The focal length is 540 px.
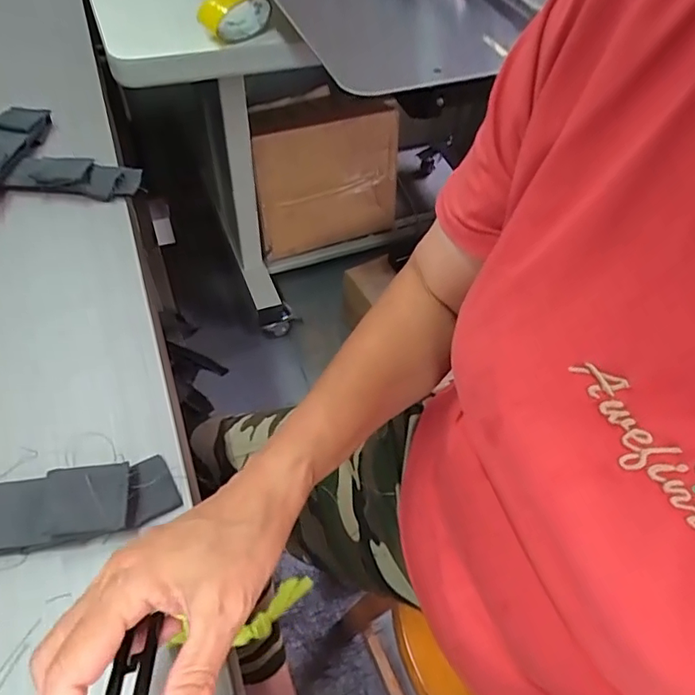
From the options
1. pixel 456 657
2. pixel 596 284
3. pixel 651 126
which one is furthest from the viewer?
pixel 456 657

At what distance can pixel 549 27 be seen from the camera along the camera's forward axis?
24.3cm

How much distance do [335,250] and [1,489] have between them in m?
1.064

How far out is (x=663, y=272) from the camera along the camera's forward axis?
207 millimetres

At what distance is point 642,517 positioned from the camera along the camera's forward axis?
21.6 centimetres

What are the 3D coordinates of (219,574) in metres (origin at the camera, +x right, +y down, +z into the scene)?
(-0.056, 0.100, 0.236)

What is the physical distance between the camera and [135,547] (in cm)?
23.6

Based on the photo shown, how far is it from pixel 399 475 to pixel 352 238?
3.230 feet

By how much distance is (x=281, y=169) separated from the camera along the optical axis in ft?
3.693

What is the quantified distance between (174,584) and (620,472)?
195 millimetres

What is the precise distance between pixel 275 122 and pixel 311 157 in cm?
12.0

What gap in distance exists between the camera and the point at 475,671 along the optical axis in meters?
0.342

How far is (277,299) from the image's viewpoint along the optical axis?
1.362 m

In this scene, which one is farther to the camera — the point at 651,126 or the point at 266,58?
the point at 266,58

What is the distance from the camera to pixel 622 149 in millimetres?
212

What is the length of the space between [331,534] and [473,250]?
299 mm

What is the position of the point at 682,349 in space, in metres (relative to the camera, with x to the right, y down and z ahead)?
(0.126, 0.001, 0.201)

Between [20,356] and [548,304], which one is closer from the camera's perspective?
[548,304]

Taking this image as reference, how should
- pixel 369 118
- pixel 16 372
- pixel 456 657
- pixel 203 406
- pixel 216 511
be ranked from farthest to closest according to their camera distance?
pixel 369 118 > pixel 203 406 > pixel 16 372 > pixel 456 657 > pixel 216 511

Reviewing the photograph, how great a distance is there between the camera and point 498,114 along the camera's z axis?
0.905 feet

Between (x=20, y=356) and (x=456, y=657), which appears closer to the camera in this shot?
(x=456, y=657)

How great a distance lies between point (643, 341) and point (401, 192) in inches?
47.11

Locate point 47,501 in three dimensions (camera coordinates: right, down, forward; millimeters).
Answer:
(-201, 103, 359)
